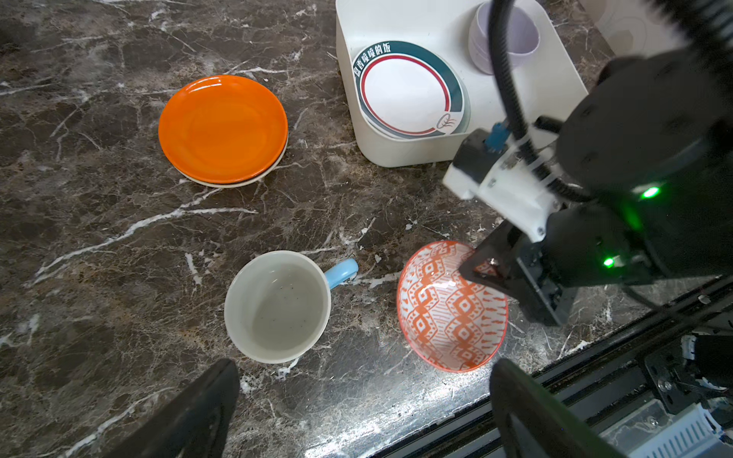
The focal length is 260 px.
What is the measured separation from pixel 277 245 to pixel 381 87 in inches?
10.59

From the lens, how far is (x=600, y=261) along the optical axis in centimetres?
16.8

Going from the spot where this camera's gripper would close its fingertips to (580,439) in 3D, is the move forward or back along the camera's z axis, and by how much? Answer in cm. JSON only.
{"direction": "back", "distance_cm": 3.4}

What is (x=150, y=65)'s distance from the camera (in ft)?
1.197

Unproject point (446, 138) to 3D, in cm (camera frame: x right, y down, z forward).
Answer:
(10.4, -10.6, 32.1)

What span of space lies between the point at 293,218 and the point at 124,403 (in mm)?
242

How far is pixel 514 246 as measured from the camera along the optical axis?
19.7 centimetres

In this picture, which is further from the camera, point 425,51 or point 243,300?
point 425,51

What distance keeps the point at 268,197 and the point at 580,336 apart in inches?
18.37

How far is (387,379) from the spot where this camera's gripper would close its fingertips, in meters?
0.239

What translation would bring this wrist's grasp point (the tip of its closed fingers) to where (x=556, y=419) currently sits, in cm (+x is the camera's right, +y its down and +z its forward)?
(5.1, -0.5, -2.8)

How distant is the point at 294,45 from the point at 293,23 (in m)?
0.047

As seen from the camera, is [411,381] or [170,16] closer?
[411,381]

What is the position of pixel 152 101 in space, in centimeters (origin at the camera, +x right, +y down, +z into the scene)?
(-28.8, -16.3, 35.0)

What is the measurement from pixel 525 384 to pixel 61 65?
0.579 metres

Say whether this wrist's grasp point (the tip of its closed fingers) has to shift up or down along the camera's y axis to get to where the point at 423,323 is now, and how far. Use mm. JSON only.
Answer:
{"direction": "down", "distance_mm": 49}

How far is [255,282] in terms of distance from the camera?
0.228 meters

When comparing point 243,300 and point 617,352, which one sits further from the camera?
point 617,352

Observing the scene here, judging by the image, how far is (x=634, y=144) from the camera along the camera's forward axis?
0.353 feet

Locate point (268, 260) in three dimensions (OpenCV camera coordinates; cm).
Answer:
(-8.0, 2.5, 21.8)

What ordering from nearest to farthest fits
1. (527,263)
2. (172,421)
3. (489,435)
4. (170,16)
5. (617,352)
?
(172,421) < (527,263) < (489,435) < (617,352) < (170,16)

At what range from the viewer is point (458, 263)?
29.2 cm

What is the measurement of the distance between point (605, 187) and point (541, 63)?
464mm

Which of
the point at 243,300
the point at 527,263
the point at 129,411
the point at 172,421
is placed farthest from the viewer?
the point at 129,411

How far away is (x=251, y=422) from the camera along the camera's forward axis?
0.268 metres

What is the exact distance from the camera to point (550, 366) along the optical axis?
0.342m

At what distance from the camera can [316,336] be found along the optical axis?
8.15 inches
